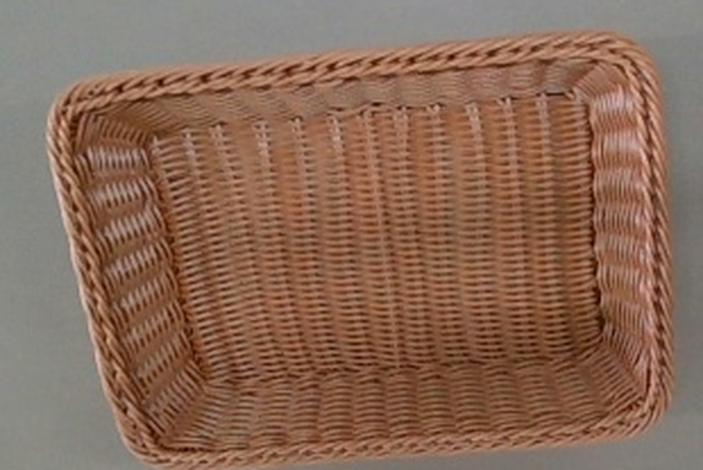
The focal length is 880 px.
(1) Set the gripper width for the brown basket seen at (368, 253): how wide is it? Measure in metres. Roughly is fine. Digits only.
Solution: 0.23
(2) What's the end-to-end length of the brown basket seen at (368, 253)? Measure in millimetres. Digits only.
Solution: 337
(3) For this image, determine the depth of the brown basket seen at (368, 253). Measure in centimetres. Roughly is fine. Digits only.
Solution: 56
